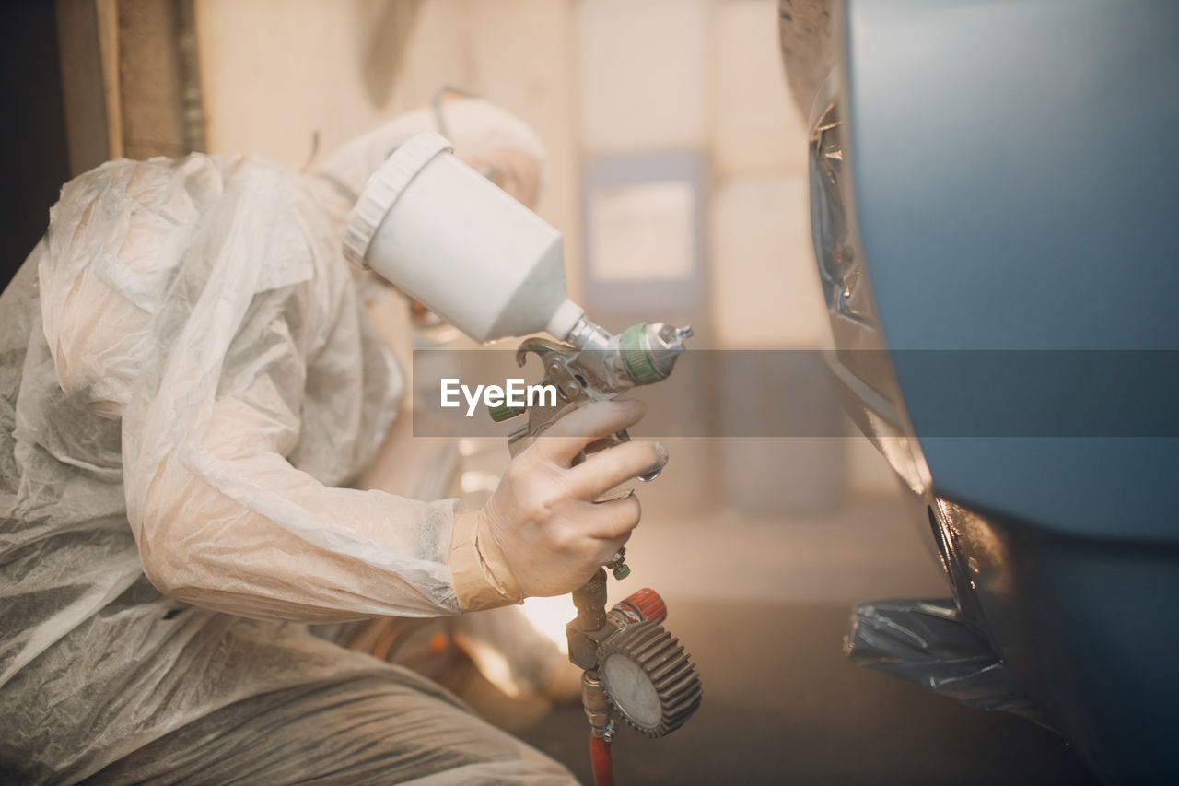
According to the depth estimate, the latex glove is 47.3 cm from the camera.
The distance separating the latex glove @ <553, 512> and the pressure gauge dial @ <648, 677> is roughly 11.0 cm.
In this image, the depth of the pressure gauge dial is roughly 47.5 cm.
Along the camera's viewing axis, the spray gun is 47.7 cm out.
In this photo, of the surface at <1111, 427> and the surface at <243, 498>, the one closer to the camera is the surface at <1111, 427>.
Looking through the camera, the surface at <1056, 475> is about 37.9 cm away.
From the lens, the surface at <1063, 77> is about 36.7 cm away.
